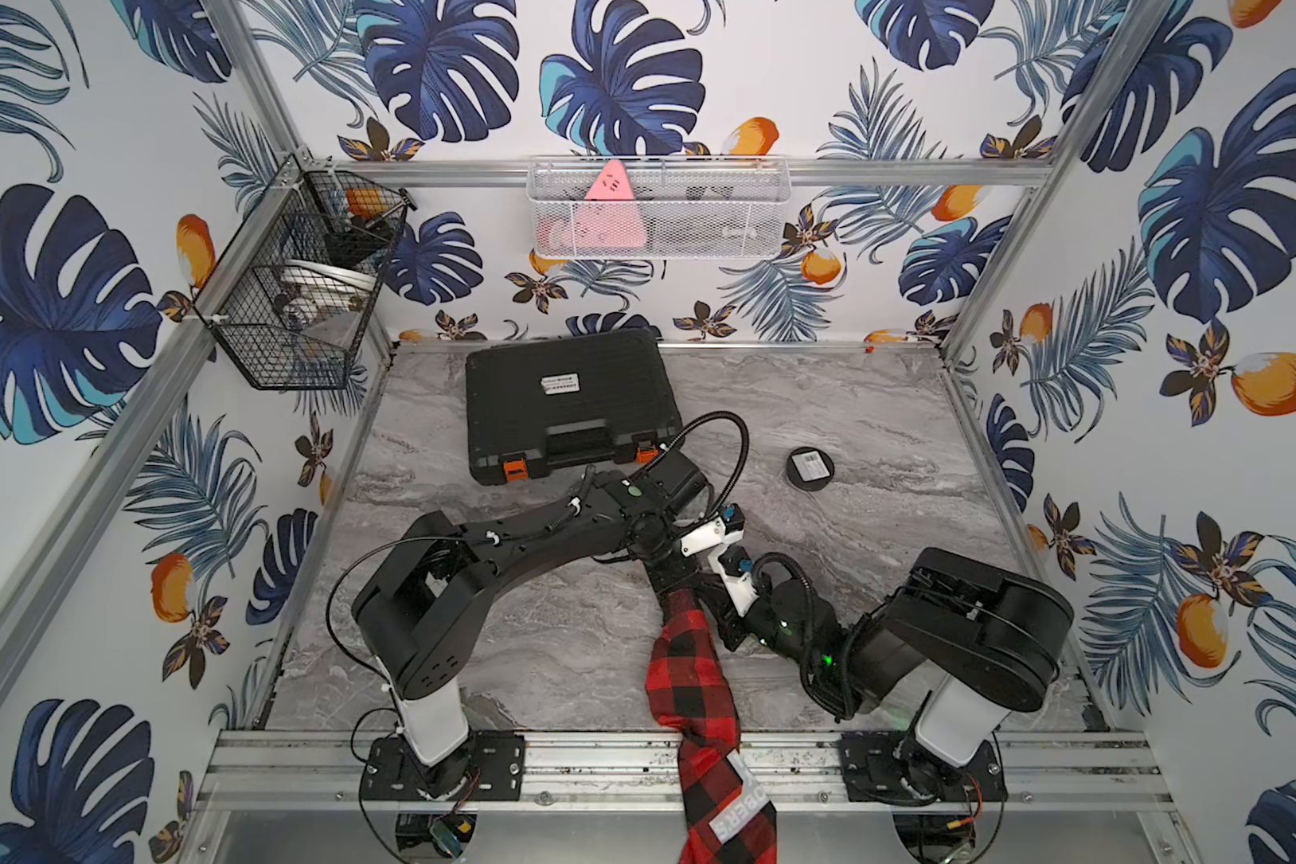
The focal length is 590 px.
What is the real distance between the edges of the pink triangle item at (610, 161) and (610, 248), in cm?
13.1
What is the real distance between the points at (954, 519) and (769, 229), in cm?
57.3
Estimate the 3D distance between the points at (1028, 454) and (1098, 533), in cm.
18.8
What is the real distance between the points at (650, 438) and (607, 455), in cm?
8.1
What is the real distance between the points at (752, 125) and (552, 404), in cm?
56.1
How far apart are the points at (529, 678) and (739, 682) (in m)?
0.296
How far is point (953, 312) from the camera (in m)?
1.218
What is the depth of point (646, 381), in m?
1.090
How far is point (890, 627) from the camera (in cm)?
52.0
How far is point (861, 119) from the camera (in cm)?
90.2
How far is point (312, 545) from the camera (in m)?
1.011
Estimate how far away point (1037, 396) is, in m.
1.006
